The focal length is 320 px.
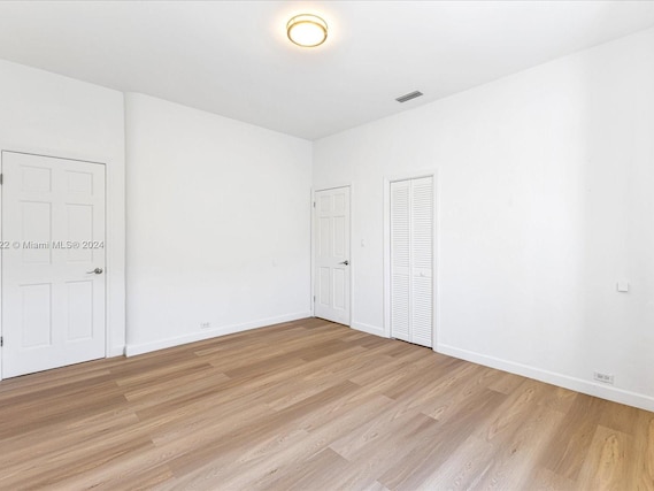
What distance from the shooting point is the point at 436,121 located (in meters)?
3.82

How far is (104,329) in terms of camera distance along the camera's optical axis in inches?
140

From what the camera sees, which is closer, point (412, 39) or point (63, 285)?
point (412, 39)

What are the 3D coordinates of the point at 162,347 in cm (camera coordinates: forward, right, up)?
(385, -197, -123)

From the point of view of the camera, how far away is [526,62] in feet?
9.91

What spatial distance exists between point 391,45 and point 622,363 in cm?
325

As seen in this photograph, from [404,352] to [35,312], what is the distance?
3.90 metres

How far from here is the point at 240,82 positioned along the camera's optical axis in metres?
3.39

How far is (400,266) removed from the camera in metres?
4.26

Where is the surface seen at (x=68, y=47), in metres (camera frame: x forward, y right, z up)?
(2.80, -2.26, 1.73)

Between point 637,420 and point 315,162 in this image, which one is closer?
point 637,420

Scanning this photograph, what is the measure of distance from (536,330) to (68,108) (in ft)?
17.0

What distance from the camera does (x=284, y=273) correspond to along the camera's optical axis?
5.13 m

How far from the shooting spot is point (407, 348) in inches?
154

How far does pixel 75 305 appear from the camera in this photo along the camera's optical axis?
134 inches

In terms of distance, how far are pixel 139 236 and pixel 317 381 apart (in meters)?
2.59

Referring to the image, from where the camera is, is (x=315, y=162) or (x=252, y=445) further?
(x=315, y=162)

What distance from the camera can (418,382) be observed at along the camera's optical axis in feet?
9.86

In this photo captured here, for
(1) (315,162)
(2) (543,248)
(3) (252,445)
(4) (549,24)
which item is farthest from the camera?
(1) (315,162)

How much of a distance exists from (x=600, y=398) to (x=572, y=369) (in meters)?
0.26

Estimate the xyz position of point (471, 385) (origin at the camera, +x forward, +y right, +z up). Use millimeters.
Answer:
(2938, 1312, -1272)

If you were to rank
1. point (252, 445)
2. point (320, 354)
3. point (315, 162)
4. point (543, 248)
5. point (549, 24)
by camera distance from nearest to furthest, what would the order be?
point (252, 445)
point (549, 24)
point (543, 248)
point (320, 354)
point (315, 162)

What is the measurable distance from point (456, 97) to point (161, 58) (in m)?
3.05
